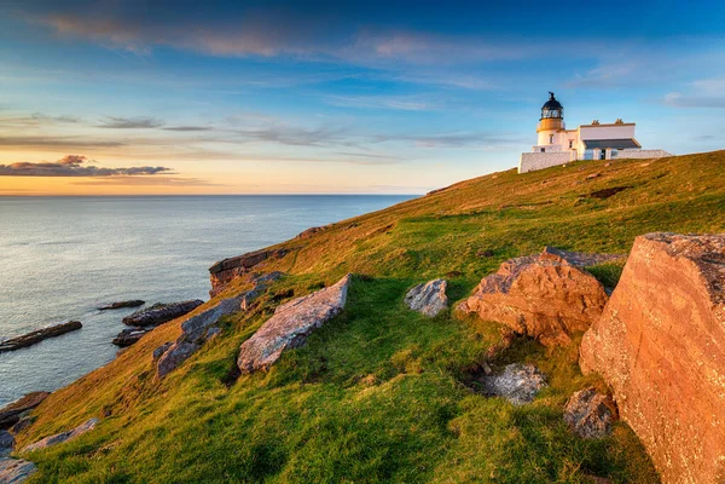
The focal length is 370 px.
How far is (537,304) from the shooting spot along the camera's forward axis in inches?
555

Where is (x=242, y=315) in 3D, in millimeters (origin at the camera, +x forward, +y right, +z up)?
(23016, -7476, -4546)

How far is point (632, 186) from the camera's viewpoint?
43281mm

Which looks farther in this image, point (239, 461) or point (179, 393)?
point (179, 393)

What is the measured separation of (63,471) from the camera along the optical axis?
36.4ft

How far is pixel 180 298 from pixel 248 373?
59055 mm

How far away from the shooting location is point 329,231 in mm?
75625

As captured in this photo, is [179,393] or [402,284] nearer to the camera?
[179,393]

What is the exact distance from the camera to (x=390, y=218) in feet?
235

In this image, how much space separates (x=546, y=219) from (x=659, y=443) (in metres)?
31.5

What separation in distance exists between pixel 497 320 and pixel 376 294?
7.89 m

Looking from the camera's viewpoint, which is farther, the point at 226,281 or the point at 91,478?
the point at 226,281

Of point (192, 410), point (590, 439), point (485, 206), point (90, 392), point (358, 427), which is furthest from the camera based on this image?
point (485, 206)

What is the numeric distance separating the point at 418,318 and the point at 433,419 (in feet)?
23.8

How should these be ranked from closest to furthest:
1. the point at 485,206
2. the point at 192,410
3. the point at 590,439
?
1. the point at 590,439
2. the point at 192,410
3. the point at 485,206

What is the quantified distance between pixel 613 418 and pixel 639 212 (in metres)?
27.8

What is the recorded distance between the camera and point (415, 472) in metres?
9.32

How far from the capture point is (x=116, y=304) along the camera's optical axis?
2525 inches

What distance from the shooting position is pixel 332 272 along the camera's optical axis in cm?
2920

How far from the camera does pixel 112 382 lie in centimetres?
2567

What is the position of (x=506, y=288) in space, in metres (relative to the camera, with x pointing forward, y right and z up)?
(15.75, 6.14, -1.98)

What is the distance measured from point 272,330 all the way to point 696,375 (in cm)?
1560

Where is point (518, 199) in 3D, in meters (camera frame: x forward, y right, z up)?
(56.62, 23.94, 6.56)
